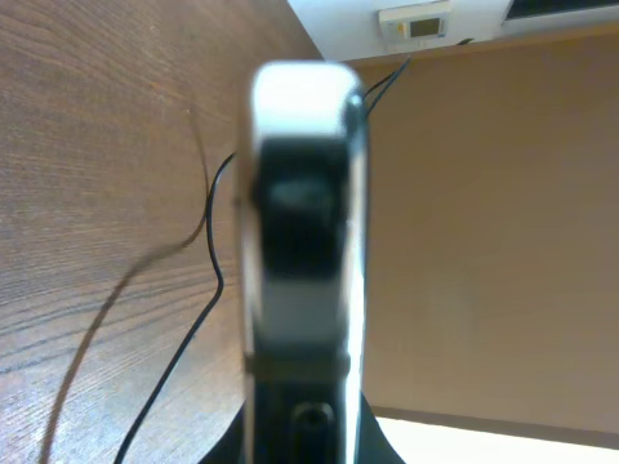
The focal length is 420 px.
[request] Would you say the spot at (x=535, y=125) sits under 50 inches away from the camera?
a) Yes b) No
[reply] a
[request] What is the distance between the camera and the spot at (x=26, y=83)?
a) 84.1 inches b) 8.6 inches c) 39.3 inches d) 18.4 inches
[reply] b
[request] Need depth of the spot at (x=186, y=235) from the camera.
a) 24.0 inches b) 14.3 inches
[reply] b
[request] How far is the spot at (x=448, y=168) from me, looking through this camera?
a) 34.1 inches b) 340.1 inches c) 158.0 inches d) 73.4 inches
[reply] a
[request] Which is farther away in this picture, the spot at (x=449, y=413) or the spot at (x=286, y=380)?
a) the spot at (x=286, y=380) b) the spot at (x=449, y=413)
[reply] b
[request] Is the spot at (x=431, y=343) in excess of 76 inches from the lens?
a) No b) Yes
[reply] a
